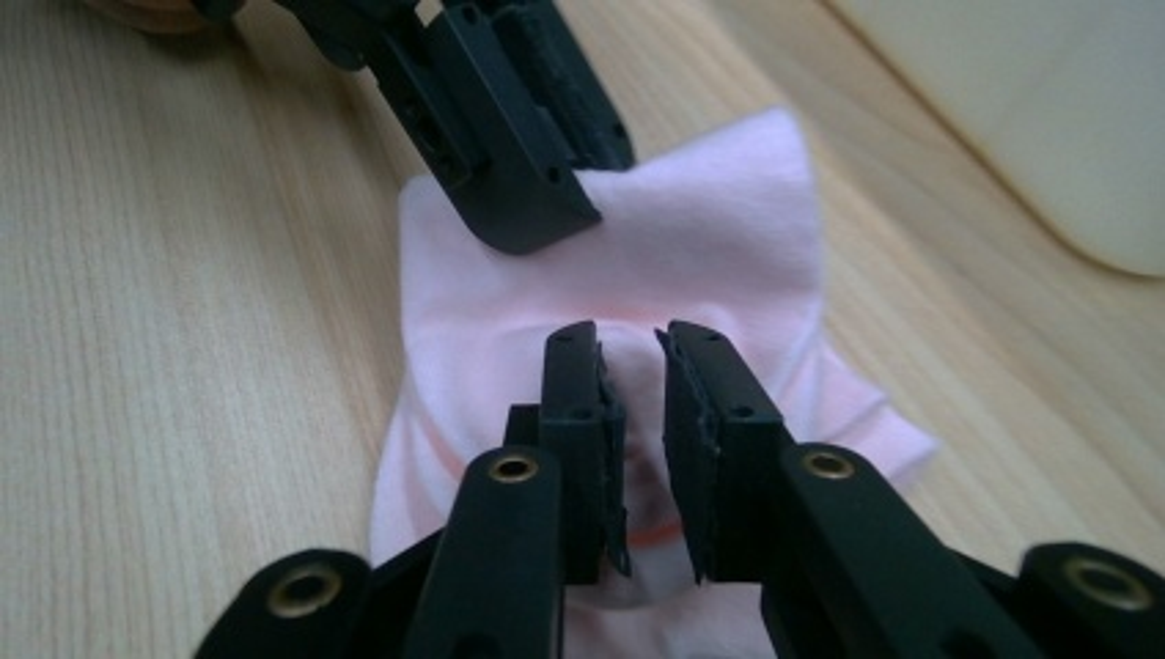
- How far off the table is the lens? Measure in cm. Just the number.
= 11.7
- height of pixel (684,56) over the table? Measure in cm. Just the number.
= 0.0
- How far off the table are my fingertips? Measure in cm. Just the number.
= 1.7
